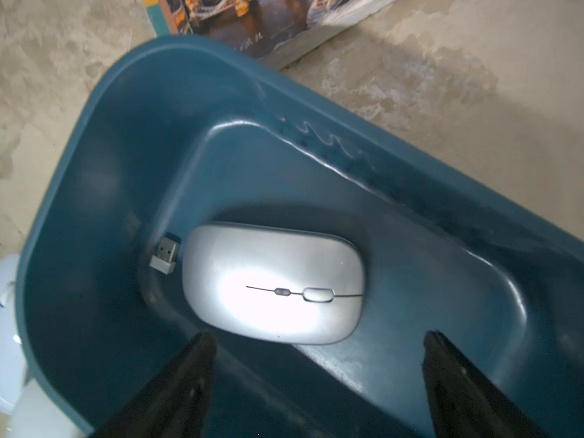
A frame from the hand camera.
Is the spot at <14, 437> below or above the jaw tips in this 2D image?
below
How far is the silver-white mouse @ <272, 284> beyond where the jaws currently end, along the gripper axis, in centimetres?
4.9 cm
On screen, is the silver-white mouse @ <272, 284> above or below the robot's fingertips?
above
